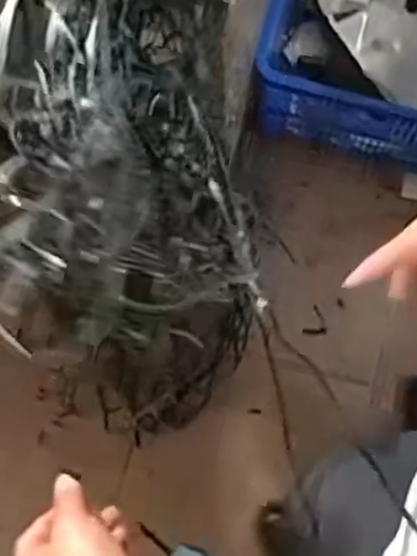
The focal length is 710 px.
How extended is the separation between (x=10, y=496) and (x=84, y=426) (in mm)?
169

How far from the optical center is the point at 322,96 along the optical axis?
1194mm

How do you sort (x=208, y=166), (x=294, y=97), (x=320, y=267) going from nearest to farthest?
(x=208, y=166) → (x=294, y=97) → (x=320, y=267)

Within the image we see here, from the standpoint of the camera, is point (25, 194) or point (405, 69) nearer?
point (25, 194)

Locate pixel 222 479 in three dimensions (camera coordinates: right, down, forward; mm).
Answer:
(25, 349, 1256)

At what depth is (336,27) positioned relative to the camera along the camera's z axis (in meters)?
1.422

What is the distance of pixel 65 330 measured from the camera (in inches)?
26.04

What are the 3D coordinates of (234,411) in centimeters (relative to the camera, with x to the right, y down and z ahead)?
(4.7, 23.7, 128.1)

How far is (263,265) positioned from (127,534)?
1.748 feet

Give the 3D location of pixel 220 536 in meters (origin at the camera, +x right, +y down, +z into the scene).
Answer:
(0.022, 0.439, 1.230)

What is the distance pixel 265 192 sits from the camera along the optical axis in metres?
1.367

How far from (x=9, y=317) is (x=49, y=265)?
5.8 cm

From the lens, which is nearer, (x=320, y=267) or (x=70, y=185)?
(x=70, y=185)

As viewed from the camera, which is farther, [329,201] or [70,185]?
[329,201]

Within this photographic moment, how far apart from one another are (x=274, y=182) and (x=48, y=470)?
667 millimetres

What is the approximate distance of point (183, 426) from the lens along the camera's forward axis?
126.7 centimetres

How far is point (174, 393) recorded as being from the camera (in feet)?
4.006

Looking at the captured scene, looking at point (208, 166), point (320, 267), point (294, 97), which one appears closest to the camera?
point (208, 166)

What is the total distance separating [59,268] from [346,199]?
0.824 meters

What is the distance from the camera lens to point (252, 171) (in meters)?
1.367

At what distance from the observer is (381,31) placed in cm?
141.0

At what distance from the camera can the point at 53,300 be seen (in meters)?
0.658

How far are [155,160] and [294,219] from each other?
0.738 metres
